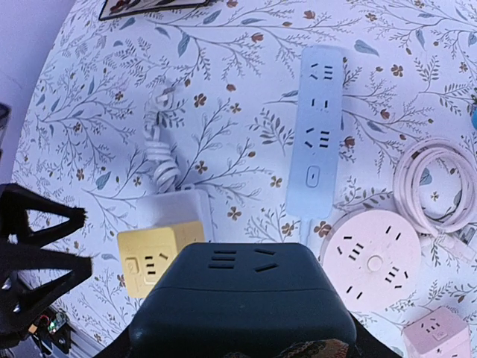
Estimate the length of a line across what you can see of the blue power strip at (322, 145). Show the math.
Real size ≈ 4.1 cm
Endpoints: (294, 142), (338, 147)
Apparent size = sqrt((338 - 294)^2 + (147 - 142)^2) = 44 px
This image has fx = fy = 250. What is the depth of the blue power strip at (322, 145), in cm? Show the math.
Depth = focal length * real size / apparent size = 250 * 4.1 / 44 = 23.3 cm
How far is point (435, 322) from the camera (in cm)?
18.3
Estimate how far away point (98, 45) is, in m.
0.34
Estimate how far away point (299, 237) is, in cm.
24.9
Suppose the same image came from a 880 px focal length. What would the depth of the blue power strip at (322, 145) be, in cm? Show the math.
Depth = focal length * real size / apparent size = 880 * 4.1 / 44 = 82.0 cm
